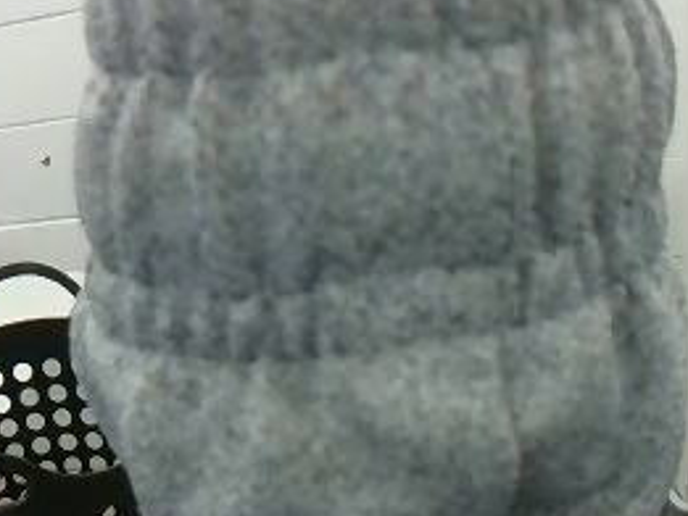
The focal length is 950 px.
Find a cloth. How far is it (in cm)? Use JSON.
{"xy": [380, 325], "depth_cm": 7.6}
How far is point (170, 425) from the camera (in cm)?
8.1
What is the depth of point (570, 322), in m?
0.076
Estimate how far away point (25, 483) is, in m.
0.700
